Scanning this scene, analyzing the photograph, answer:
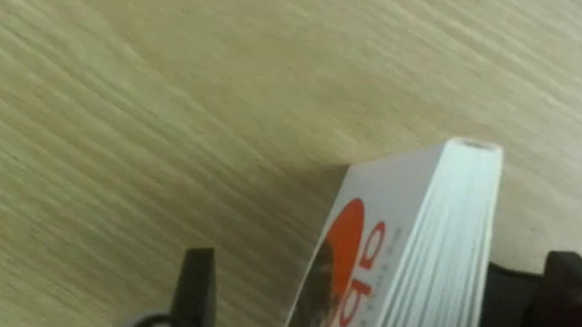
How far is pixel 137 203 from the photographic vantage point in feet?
0.732

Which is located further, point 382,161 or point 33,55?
point 33,55

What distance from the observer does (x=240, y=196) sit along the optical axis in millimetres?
228

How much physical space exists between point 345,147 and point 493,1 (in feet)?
0.275

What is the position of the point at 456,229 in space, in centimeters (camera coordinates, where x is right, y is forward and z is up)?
(4.0, 14.7, -1.6)

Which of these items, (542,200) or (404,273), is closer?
(404,273)

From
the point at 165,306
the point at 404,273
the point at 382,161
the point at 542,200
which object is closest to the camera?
the point at 404,273

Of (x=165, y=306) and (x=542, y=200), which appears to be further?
(x=542, y=200)

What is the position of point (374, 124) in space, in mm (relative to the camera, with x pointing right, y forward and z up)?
(32, 237, 15)

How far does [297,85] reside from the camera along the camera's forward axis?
0.767 ft

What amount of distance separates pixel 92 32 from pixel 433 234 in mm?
150

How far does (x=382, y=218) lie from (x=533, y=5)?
0.132m

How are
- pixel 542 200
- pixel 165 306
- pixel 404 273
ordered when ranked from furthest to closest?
pixel 542 200, pixel 165 306, pixel 404 273

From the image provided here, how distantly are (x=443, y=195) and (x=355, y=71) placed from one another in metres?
0.100

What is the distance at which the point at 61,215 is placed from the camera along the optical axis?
21.9 centimetres

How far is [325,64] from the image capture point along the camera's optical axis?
0.236m

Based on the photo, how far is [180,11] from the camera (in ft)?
0.756

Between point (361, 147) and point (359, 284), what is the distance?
0.274ft

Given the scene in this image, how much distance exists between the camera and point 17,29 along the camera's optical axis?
22.2cm

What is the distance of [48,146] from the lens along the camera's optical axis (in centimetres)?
22.0

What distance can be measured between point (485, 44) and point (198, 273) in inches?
6.39

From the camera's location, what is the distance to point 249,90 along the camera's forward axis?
231mm

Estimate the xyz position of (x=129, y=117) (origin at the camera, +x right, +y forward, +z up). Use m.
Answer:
(-0.061, 0.225, 0.017)
